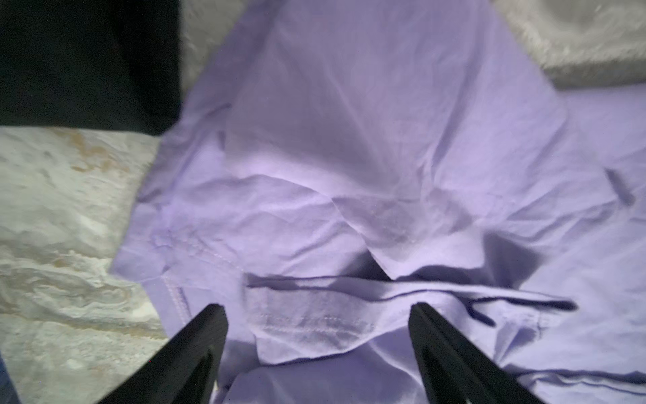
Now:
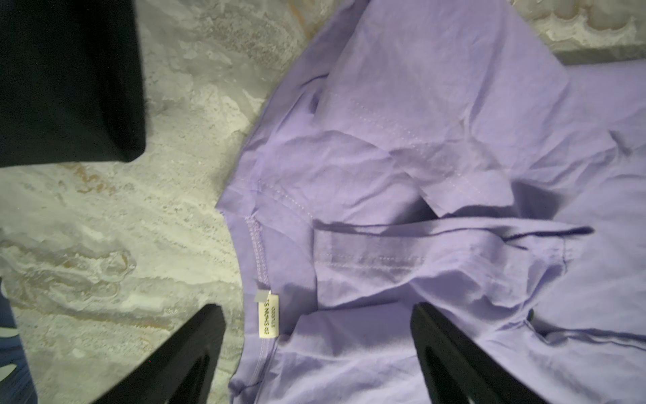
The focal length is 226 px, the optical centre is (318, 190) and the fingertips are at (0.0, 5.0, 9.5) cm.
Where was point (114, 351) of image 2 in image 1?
[121, 363]
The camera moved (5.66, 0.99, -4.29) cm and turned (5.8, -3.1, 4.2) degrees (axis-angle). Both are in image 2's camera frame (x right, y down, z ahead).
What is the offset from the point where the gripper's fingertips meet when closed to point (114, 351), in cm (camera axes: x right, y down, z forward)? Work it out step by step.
In image 1: (121, 363)
Lens distortion: small
Without the rotation = (121, 363) rotated by (-5.8, 3.1, -4.2) degrees = (140, 408)
Disparity in y = 408 - 351 = 57 px
Pixels from centre = 408 - 190 = 218 px
Depth = (focal length * move down - pixels from centre * move ahead) / disparity = (226 * 0.99 - 218 * (-4.29)) / 57 = (223.74 - (-935.22)) / 57 = 1158.96 / 57 = 20.3 cm
Right of the camera ~ -18.4 cm
Down from the camera ~ 13.6 cm
Offset = (right, down, depth) - fingertips = (-18.4, 13.6, 20.3) - (0.0, 5.0, 9.5) = (-18.4, 8.6, 10.8) cm
Between the fingers? no
